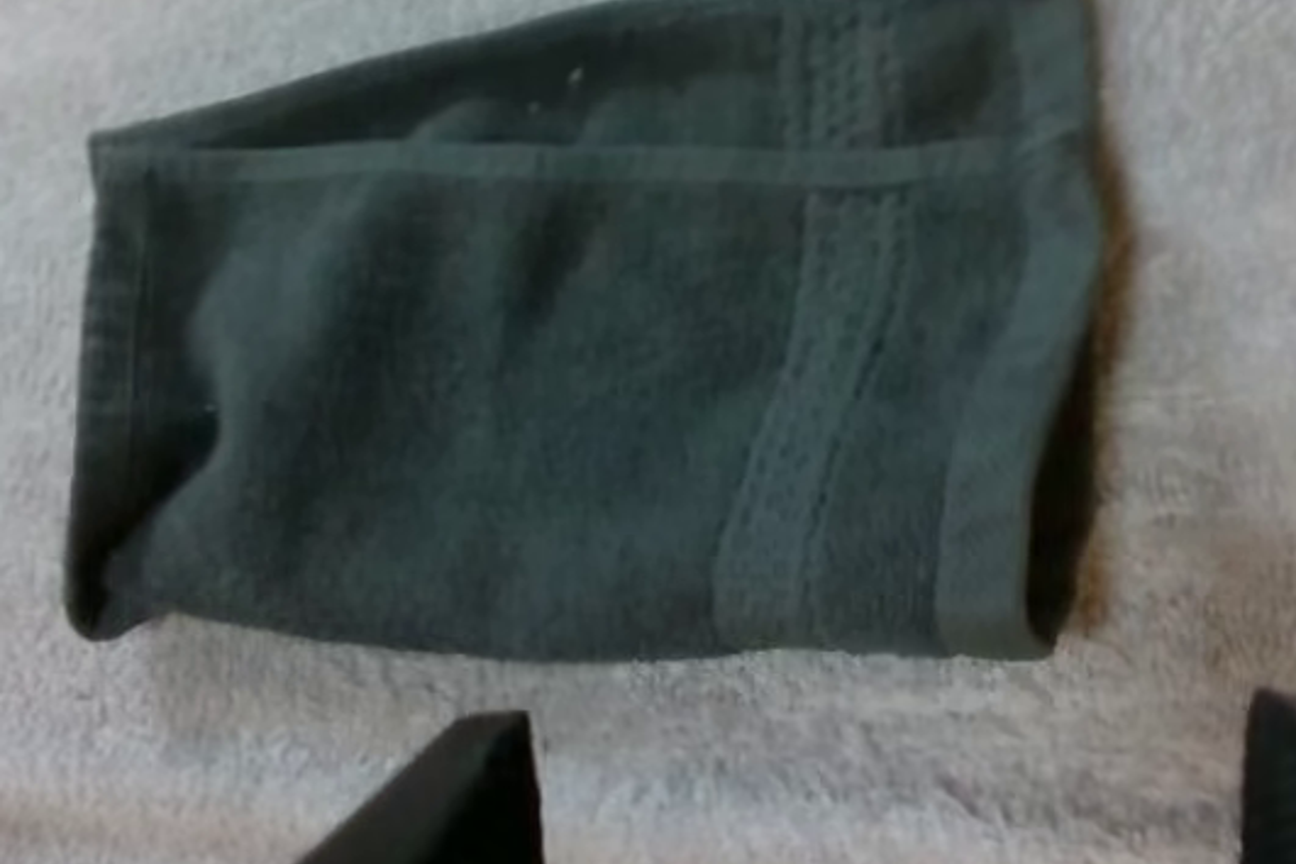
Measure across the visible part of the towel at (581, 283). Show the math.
True size: about 15.5 cm
Edge pixels: (579, 13), (586, 657)
Size in pixels = sqrt((586 - 579)^2 + (657 - 13)^2) = 644 px
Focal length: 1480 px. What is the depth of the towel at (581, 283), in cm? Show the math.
Depth = focal length * true size / size in pixels = 1480 * 15.5 / 644 = 35.6 cm
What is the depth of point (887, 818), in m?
0.311
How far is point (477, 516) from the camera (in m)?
0.348
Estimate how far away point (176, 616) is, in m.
0.399
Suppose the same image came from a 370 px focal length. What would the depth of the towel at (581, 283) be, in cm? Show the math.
Depth = focal length * true size / size in pixels = 370 * 15.5 / 644 = 8.9 cm
